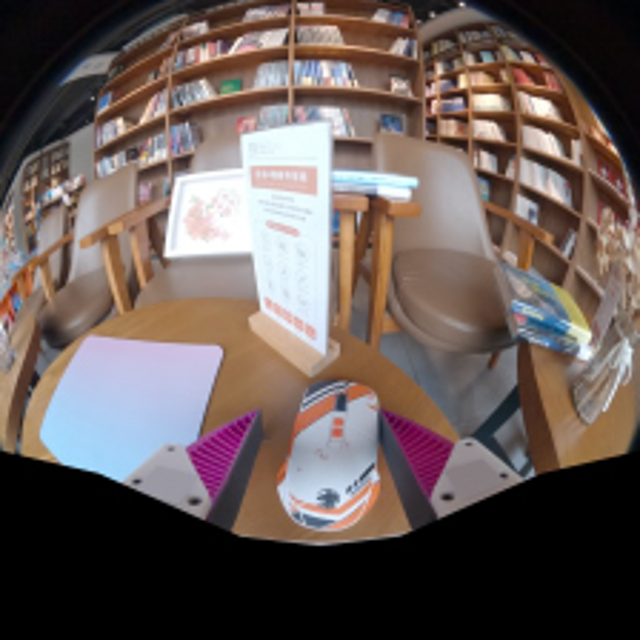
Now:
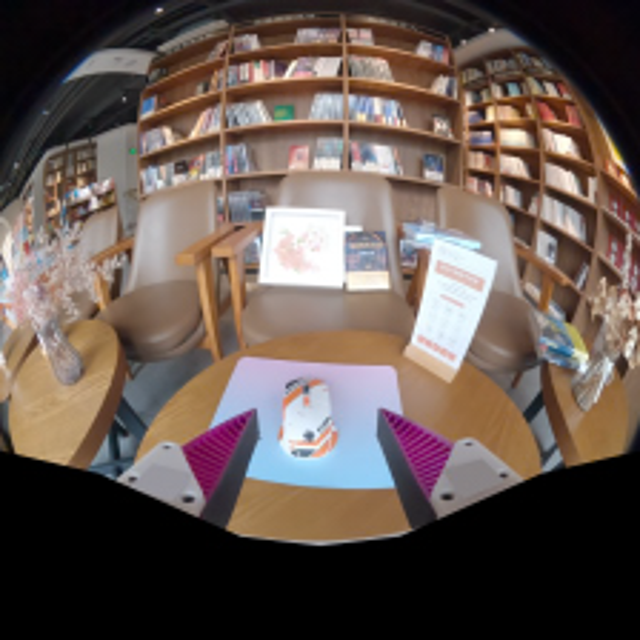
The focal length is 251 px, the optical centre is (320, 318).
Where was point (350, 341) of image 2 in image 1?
[190, 312]
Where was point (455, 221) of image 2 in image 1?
[395, 166]
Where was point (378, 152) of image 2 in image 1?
[326, 115]
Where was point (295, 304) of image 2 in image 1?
[192, 275]
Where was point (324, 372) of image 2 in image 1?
[140, 353]
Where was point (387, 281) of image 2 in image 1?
hidden
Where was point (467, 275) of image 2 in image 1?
[290, 174]
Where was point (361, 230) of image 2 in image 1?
hidden
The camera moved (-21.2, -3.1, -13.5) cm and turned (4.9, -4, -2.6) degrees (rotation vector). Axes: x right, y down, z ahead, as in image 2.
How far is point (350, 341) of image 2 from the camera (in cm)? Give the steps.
Match in image 1: (190, 312)
Lens distortion: too large to triangulate
Estimated depth ≈ 46.1 cm
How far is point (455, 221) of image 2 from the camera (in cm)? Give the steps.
Match in image 1: (395, 166)
Lens distortion: too large to triangulate
Estimated depth ≈ 83.3 cm
